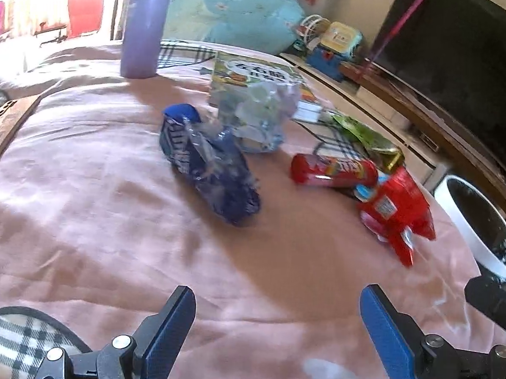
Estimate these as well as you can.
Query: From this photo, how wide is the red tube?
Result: For the red tube, the width is 36mm.
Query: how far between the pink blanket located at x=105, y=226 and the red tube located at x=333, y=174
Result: A string stretched from the pink blanket to the red tube would measure 239mm.
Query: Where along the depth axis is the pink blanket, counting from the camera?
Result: The photo places the pink blanket at a depth of 179mm.
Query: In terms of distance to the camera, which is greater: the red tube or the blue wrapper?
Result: In this photo, of the red tube and the blue wrapper, the more distant one is the red tube.
